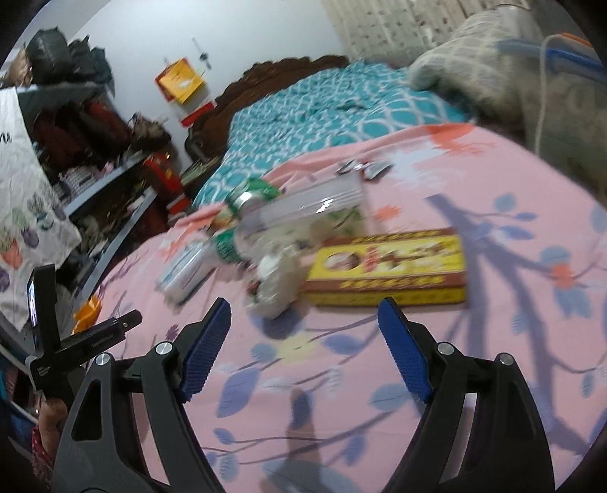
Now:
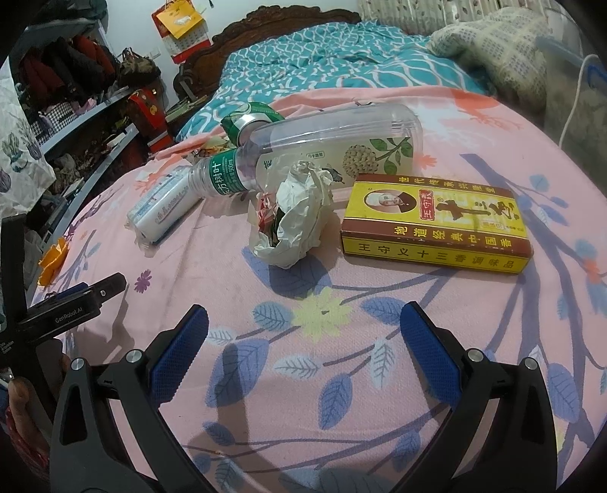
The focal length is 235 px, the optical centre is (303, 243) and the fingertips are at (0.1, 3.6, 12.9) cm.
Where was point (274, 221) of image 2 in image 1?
[256, 286]
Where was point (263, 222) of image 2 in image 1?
[251, 287]
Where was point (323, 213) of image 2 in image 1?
[293, 277]
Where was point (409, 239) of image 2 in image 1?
[354, 290]
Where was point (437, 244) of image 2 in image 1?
[377, 290]
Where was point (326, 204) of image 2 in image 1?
[294, 271]
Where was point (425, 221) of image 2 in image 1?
[366, 274]
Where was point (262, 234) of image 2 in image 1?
[249, 296]
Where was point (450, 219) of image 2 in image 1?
[389, 268]
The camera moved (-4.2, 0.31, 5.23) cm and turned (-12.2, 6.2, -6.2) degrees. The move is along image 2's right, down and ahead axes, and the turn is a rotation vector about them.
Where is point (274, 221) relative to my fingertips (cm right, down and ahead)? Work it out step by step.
In image 1: (256, 286)
Lens distortion: small
With the camera's turn undone = (256, 286) rotated by (12.2, -6.2, 6.2) degrees = (228, 229)
Shift in x = 228 − 274 = -46 px
Pixels from centre = 228 − 303 = -75 px
Depth = (focal length × move right − pixels from centre × move ahead) / shift = (235 × (-4.2) − (-75) × 5.23) / (-46) = (-987 − (-392.25)) / (-46) = -594.75 / (-46) = 12.9 cm
Right of the camera = (x − centre x) × depth / focal length = (274 − 303) × 12.9 / 235 = -1.6 cm
Down from the camera = (y − centre y) × depth / focal length = (221 − 243) × 12.9 / 235 = -1.2 cm
From the fingertips = (right, down, depth) − fingertips = (-1.6, -1.2, 12.9) − (0.1, 3.6, 12.9) = (-1.7, -4.8, 0.0) cm
Is that point where the fingertips would close? no
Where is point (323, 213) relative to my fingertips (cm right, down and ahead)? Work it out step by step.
In image 1: (293, 277)
Lens distortion: small
With the camera's turn undone = (293, 277) rotated by (12.2, -6.2, 6.2) degrees = (267, 224)
Shift in x = 267 − 323 = -56 px
Pixels from centre = 267 − 303 = -36 px
Depth = (focal length × move right − pixels from centre × move ahead) / shift = (235 × (-4.2) − (-36) × 5.23) / (-56) = (-987 − (-188.28)) / (-56) = -798.72 / (-56) = 14.3 cm
Right of the camera = (x − centre x) × depth / focal length = (323 − 303) × 14.3 / 235 = 1.2 cm
Down from the camera = (y − centre y) × depth / focal length = (213 − 243) × 14.3 / 235 = -1.8 cm
From the fingertips = (right, down, depth) − fingertips = (1.2, -1.8, 14.3) − (0.1, 3.6, 12.9) = (1.1, -5.4, 1.4) cm
Is that point where the fingertips would close? no
